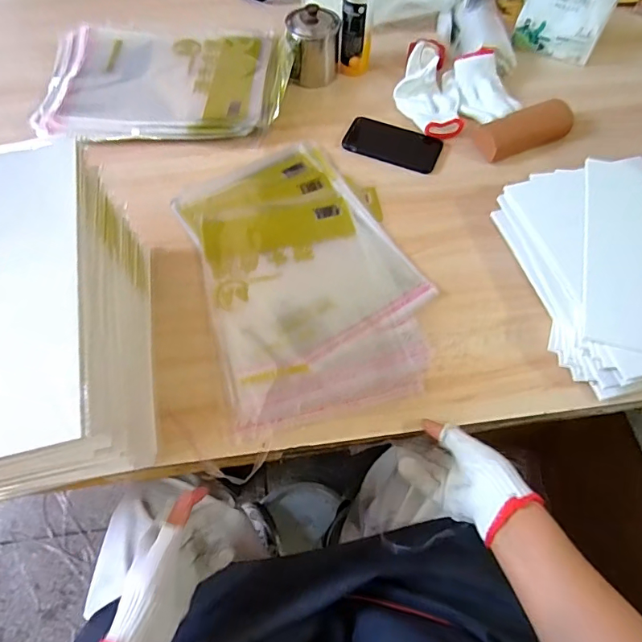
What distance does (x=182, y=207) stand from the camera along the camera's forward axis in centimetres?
64.9

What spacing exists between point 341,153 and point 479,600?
612 millimetres

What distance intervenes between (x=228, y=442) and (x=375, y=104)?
23.62 inches

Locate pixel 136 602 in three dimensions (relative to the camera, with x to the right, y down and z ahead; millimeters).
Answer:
(-156, 239, 382)

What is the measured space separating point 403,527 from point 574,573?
0.227m

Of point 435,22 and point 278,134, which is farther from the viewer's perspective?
point 435,22

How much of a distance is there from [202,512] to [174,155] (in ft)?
1.663

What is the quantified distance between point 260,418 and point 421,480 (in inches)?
7.49

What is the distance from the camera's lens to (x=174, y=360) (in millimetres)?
532

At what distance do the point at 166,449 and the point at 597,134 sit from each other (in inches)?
31.00

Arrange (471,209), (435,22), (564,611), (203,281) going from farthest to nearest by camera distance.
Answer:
1. (435,22)
2. (471,209)
3. (203,281)
4. (564,611)

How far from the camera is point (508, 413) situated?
0.522m

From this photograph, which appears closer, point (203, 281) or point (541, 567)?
point (541, 567)

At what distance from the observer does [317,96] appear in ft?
2.552

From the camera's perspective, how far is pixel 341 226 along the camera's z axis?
2.099 ft

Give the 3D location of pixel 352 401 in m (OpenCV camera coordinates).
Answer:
(0.037, 0.093, 0.525)

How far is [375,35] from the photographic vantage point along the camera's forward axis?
818 millimetres

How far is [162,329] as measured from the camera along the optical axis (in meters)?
0.545

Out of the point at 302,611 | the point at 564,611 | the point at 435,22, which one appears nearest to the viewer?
the point at 564,611

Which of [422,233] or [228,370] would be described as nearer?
[228,370]

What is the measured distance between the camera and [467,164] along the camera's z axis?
0.688 metres

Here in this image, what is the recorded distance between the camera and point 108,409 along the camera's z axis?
36.7 centimetres

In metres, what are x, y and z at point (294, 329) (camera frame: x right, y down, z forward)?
(-0.034, 0.011, 0.562)
